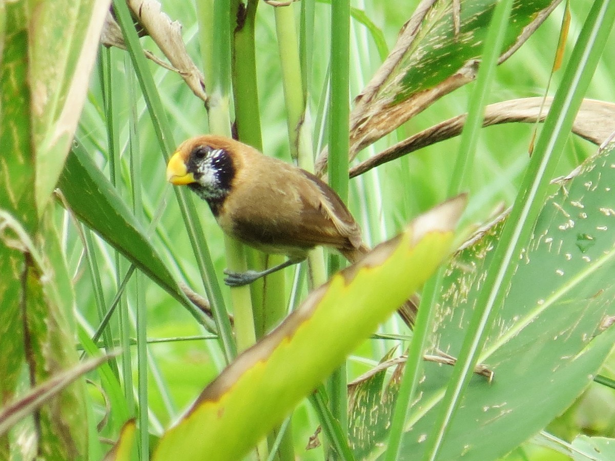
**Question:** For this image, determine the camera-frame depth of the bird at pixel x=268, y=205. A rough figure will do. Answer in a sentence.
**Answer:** The depth is 67 cm.

